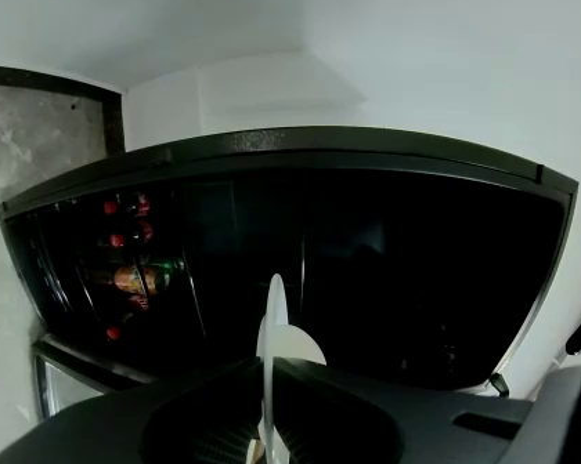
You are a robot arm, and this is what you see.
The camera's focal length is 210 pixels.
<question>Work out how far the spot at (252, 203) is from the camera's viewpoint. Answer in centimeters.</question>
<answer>Maybe 57.0 centimeters.</answer>
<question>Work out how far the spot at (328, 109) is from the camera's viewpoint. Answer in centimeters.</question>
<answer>Maybe 65.2 centimeters.</answer>
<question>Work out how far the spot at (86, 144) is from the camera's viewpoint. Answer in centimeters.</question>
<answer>Maybe 51.4 centimeters.</answer>
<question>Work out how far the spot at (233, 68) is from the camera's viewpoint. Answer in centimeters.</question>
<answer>Maybe 56.5 centimeters.</answer>
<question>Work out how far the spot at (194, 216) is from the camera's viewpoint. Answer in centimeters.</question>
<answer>Maybe 56.0 centimeters.</answer>
